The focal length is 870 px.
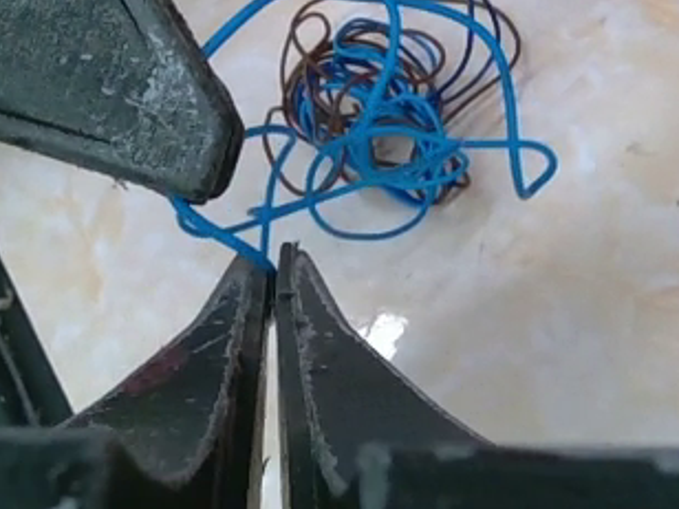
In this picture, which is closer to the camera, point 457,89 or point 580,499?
point 580,499

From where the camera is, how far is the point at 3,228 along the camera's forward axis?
0.347 meters

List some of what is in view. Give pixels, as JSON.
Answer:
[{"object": "cables", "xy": [371, 120]}]

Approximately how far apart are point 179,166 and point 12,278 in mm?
240

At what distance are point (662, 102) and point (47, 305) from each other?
0.228 metres

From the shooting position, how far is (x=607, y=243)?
265mm

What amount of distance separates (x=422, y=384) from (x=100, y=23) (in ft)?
0.568

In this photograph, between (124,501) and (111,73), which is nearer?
(124,501)

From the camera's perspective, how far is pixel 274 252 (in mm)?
301

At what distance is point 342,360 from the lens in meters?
0.098

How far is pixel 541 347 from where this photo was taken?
258 mm

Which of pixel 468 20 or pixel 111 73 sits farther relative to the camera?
pixel 468 20

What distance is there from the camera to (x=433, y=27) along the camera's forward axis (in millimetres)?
325

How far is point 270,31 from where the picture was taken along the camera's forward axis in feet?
1.152

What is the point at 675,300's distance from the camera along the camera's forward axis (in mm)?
251

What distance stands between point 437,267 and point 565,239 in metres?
0.040

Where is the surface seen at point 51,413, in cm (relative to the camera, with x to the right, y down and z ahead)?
(-10.0, 5.4, 30.1)

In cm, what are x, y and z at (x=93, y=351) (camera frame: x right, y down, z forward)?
(-8.7, 3.4, 30.6)
